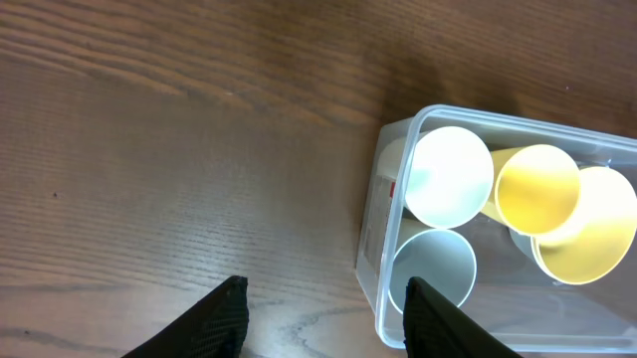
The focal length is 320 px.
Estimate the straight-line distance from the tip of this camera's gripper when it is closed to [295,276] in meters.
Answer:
0.24

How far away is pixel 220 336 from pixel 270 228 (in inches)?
9.61

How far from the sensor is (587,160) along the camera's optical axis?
327mm

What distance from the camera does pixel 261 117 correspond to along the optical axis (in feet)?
0.98

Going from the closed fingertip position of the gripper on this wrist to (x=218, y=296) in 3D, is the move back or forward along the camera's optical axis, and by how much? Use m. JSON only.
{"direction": "back", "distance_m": 0.018}

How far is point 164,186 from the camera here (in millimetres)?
293

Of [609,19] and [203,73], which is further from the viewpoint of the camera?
[609,19]

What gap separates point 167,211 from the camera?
0.972 ft

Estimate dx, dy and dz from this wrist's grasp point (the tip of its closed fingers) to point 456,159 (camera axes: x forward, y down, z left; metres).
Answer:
(0.158, -0.049, -0.107)

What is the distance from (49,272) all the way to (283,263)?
0.681 ft

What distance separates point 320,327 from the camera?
0.34m

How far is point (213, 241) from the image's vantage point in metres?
0.31

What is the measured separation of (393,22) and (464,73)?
90 millimetres

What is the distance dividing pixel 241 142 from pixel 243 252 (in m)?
0.11

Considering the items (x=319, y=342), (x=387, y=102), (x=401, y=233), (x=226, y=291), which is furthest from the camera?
(x=319, y=342)

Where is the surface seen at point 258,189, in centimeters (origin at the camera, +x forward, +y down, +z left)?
(30.9, 0.9, 6.0)

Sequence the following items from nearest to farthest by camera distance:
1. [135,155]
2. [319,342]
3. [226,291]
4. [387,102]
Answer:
[226,291]
[135,155]
[387,102]
[319,342]

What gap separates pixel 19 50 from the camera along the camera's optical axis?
10.16 inches

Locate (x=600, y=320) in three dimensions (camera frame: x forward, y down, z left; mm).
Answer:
(412, 182, -359)

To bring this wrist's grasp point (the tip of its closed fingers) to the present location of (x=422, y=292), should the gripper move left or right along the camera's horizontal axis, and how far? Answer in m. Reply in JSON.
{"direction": "right", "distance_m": 0.026}

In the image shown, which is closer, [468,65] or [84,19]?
[84,19]

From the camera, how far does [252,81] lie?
0.965 feet

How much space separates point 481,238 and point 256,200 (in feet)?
0.82

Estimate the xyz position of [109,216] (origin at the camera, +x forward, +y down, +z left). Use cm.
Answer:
(28.7, 3.3, 19.0)

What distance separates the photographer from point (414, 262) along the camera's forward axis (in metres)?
0.32

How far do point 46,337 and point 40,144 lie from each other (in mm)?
175

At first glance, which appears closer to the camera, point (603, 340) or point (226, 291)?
point (226, 291)
